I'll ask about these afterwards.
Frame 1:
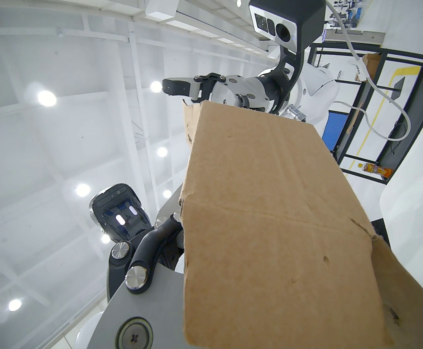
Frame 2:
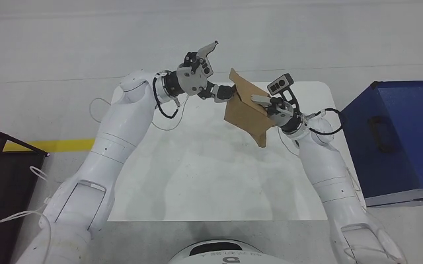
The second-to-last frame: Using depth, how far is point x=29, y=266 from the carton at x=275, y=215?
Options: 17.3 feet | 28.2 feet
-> 17.3 feet
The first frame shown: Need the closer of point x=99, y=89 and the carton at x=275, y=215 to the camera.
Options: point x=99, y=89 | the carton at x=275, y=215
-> the carton at x=275, y=215
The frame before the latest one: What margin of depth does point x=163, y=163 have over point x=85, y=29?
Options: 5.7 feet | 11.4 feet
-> 5.7 feet
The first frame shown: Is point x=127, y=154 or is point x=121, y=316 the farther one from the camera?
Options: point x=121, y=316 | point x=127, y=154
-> point x=127, y=154
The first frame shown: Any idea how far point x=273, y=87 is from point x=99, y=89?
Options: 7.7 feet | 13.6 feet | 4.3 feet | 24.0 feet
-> 13.6 feet
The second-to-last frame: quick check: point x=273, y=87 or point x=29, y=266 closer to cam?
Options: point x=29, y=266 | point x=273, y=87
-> point x=273, y=87
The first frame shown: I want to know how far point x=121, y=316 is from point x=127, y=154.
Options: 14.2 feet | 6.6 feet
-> 14.2 feet
